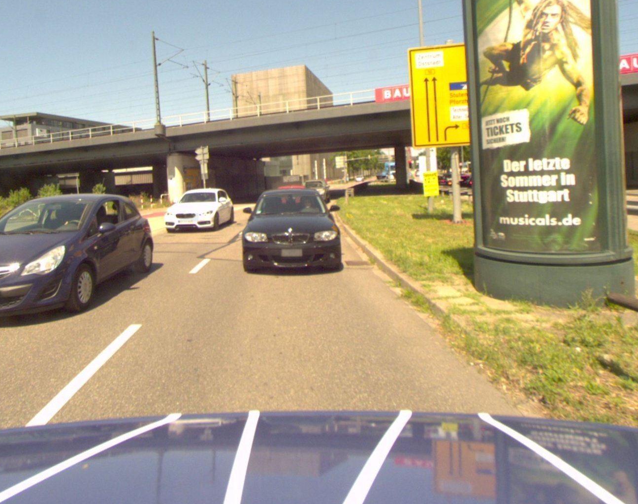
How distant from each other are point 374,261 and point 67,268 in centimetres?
541

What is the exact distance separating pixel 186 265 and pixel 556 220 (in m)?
6.77

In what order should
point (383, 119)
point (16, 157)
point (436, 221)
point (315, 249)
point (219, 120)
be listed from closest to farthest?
point (315, 249)
point (436, 221)
point (383, 119)
point (219, 120)
point (16, 157)

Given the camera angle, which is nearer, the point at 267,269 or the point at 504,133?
the point at 504,133

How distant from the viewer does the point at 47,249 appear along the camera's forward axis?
5132mm

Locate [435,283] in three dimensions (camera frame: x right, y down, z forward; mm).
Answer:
(1544, 404, 6633)

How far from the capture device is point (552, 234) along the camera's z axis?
4852 mm

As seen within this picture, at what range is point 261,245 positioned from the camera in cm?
779

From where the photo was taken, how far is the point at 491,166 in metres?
5.18

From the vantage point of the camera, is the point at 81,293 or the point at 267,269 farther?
the point at 267,269

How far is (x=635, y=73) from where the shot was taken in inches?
1088

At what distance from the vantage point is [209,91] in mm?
45934

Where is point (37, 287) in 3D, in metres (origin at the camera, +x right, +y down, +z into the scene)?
(-3.20, 0.42, 4.76)

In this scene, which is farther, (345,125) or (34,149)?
(34,149)

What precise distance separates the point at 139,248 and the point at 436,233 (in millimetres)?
7734

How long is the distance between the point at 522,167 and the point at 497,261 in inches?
42.0

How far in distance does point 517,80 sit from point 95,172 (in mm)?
74709

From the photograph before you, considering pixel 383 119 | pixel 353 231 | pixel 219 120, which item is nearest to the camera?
pixel 353 231

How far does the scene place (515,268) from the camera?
5.11m

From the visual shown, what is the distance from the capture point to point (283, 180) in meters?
76.9

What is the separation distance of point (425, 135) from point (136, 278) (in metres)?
9.57

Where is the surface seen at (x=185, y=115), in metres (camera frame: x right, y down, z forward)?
(-11.47, -11.47, 35.78)

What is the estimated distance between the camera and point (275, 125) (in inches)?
1402
